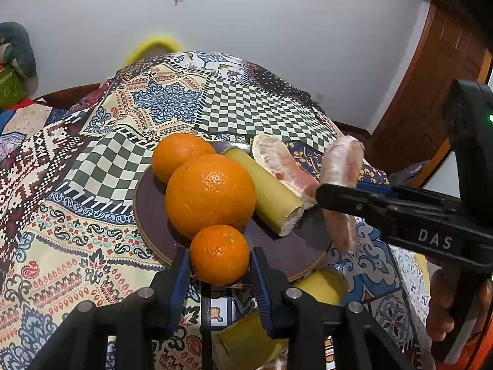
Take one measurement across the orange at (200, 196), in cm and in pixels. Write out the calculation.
Physical span ~ 6.4 cm
Edge pixels: (165, 204), (254, 184)
Span in pixels = sqrt((254 - 165)**2 + (204 - 184)**2) = 91 px
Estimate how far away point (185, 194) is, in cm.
13.5
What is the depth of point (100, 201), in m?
0.17
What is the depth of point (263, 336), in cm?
10.4
